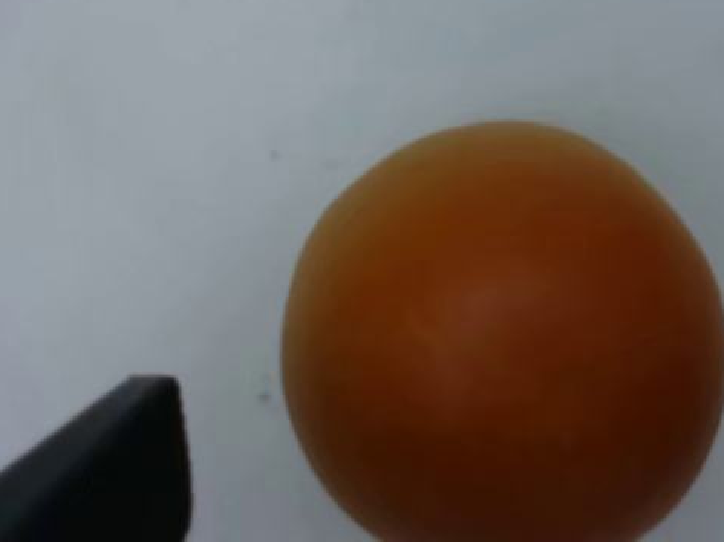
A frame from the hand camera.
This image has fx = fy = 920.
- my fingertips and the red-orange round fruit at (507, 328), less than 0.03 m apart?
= yes
